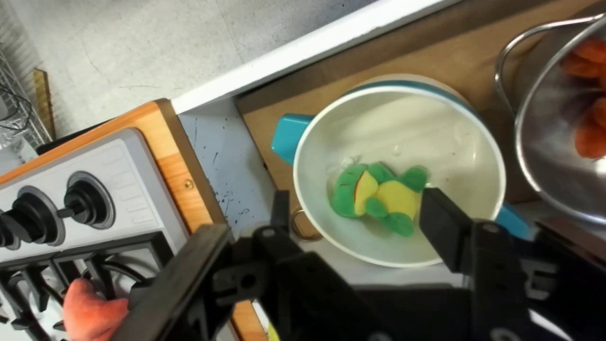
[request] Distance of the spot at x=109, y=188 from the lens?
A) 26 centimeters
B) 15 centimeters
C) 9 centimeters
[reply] A) 26 centimeters
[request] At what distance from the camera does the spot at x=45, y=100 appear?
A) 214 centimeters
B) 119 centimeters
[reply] B) 119 centimeters
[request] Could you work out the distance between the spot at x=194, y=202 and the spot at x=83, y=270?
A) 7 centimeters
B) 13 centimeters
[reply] B) 13 centimeters
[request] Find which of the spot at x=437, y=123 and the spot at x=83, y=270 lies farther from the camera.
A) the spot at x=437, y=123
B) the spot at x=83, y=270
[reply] B) the spot at x=83, y=270
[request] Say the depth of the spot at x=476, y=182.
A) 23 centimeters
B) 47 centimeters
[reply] A) 23 centimeters
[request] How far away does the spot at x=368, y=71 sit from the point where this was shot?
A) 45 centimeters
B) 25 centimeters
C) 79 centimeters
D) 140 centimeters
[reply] B) 25 centimeters
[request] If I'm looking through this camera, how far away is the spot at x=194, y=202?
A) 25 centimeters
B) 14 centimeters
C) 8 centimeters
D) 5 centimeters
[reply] A) 25 centimeters
